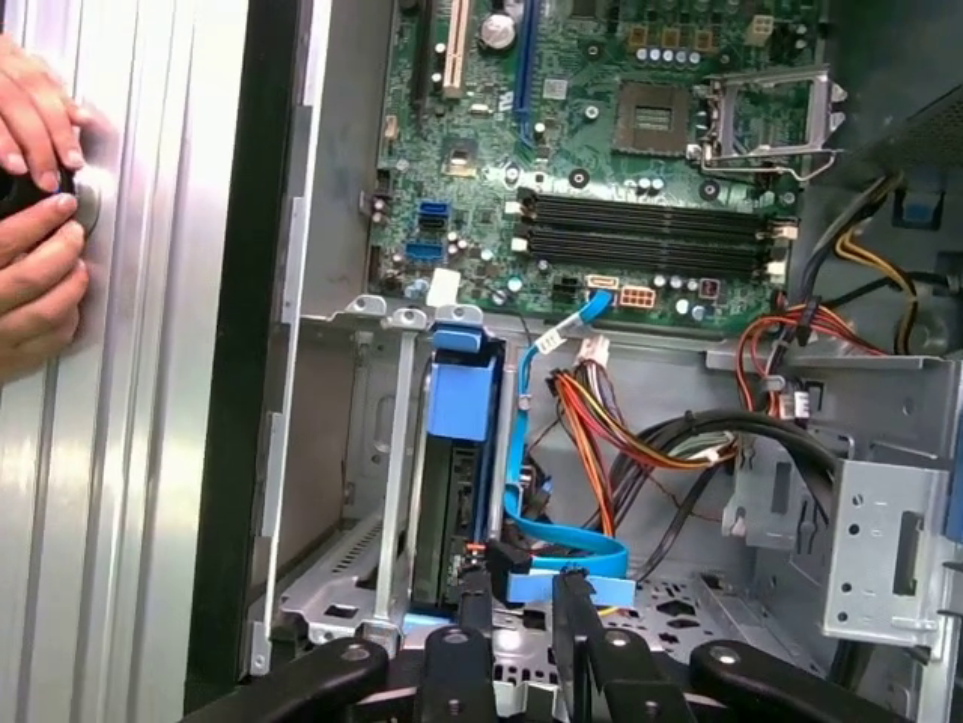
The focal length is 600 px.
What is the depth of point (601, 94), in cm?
35.2
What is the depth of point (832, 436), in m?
0.275
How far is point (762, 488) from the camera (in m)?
0.305
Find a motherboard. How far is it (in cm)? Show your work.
Pixel: (580, 146)
Endpoints: (378, 168), (805, 168)
Apparent size = 805 - 378 = 427 px
Physical size: about 24.6 cm
Depth = focal length * physical size / apparent size = 600 * 24.6 / 427 = 34.6 cm
